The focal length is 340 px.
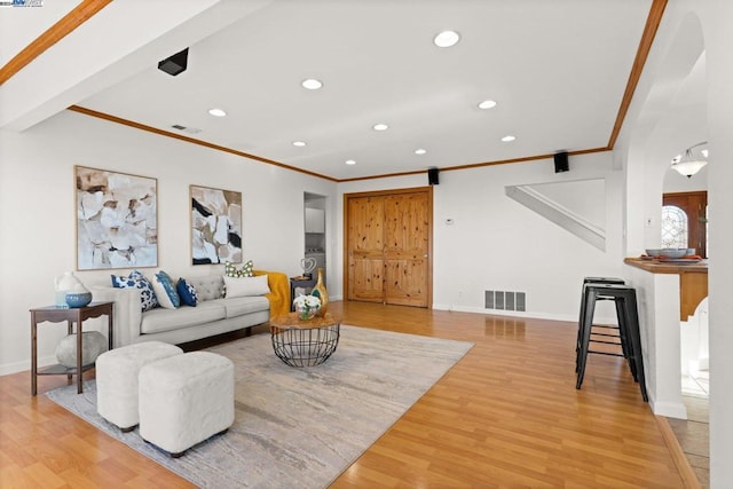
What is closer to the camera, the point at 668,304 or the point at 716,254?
the point at 716,254

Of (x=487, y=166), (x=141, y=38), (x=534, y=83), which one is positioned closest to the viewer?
(x=141, y=38)

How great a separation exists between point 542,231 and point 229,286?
15.3 feet

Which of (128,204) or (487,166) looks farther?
(487,166)

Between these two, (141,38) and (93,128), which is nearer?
(141,38)

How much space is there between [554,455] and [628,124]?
125 inches

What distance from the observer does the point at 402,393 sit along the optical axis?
2645 millimetres

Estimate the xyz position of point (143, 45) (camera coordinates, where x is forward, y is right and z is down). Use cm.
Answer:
(182, -119, -106)

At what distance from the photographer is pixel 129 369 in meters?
2.07

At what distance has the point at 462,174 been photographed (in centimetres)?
600

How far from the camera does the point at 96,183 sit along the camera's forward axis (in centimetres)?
358

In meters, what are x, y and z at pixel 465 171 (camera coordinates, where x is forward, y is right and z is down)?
(5.97, 1.74, -1.29)

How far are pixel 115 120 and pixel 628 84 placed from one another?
5.03 meters

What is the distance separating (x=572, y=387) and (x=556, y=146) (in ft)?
11.0

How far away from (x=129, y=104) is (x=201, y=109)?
642 millimetres

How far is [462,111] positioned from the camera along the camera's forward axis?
11.6 ft

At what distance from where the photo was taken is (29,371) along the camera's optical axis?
3.10 meters

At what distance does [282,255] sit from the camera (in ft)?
19.1

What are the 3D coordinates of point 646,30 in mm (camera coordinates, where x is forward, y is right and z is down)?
(2154, 1772, -1355)

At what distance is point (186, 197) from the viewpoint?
4.41 meters

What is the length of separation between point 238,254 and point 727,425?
16.5 ft

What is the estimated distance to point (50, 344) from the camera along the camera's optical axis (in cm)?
327

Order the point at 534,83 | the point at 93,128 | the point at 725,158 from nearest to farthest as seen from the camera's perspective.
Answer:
the point at 725,158 < the point at 534,83 < the point at 93,128
